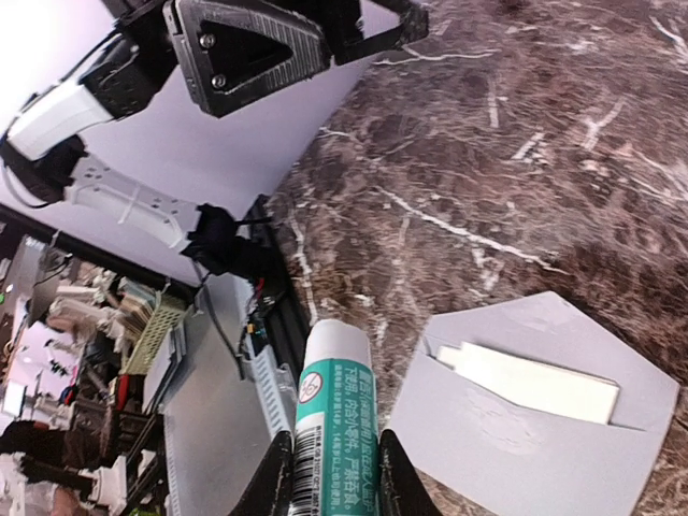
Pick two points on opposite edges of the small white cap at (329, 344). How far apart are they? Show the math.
Physical size ≈ 2.0 cm
Edge pixels: (306, 344), (369, 344)
Apparent size = 369 - 306 = 63 px
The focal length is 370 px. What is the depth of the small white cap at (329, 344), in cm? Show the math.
Distance = focal length · physical size / apparent size = 370 · 2.0 / 63 = 11.7 cm
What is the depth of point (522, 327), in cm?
24.9
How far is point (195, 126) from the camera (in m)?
0.636
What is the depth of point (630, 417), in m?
0.169
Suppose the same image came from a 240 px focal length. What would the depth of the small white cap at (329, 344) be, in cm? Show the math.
Distance = focal length · physical size / apparent size = 240 · 2.0 / 63 = 7.6 cm
